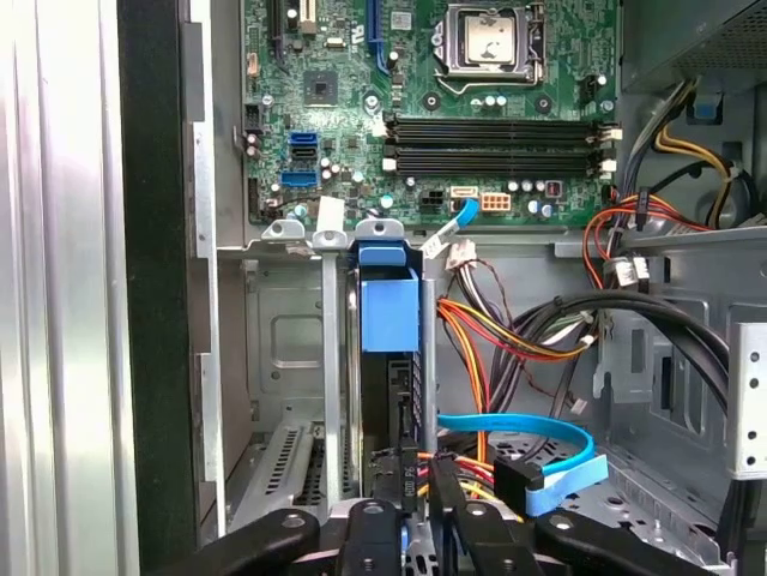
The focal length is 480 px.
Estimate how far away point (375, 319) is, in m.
0.176
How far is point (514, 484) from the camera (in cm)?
14.1
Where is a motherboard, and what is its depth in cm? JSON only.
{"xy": [403, 108], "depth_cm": 31.3}
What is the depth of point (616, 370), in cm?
28.8
